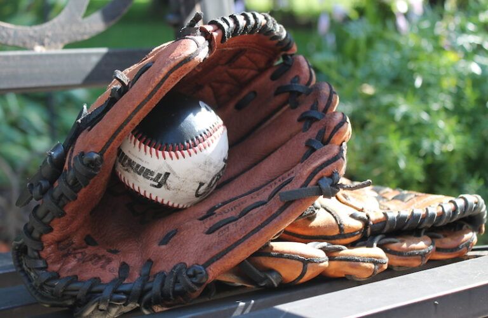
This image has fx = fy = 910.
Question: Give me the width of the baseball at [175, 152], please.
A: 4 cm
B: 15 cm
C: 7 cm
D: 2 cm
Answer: C

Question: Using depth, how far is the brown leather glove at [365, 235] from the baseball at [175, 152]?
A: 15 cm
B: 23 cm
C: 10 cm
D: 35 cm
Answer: A

